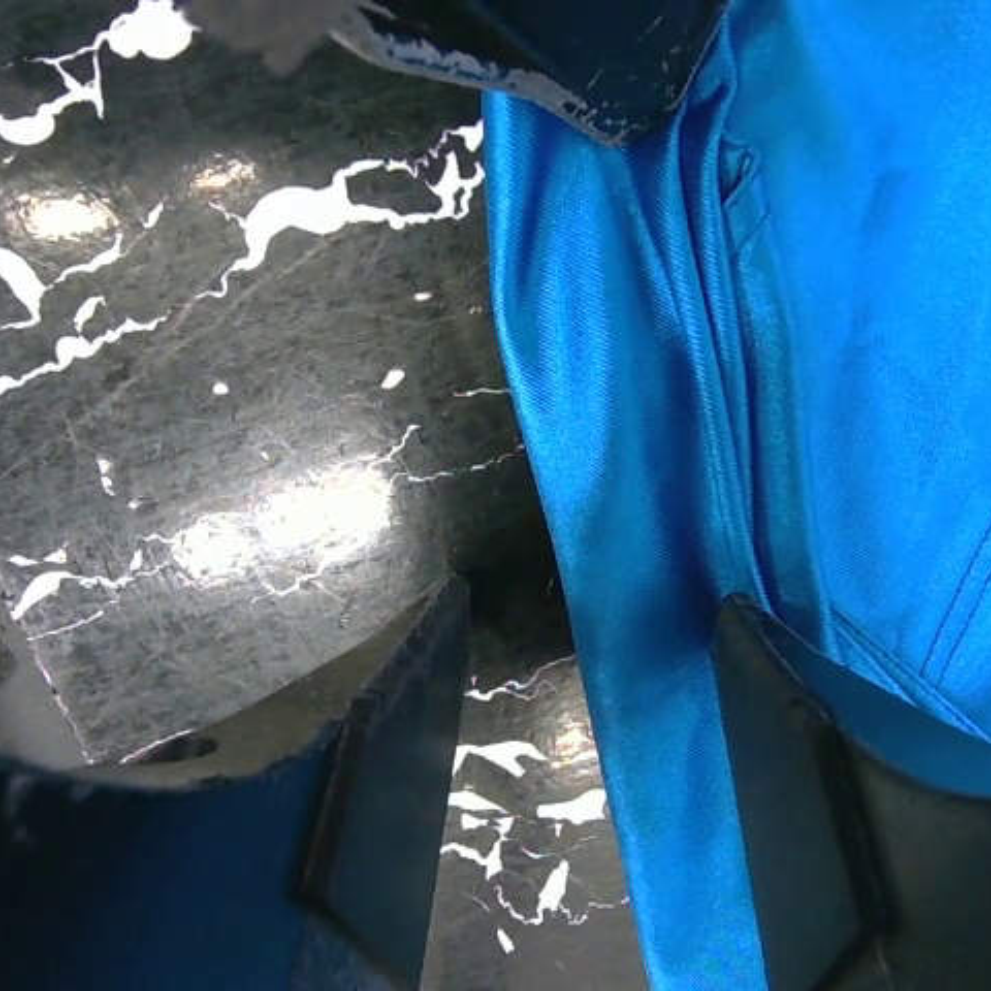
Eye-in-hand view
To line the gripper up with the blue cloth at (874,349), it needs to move 5.1 centimeters right.
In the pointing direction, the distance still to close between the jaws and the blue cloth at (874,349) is 3.1 centimeters.
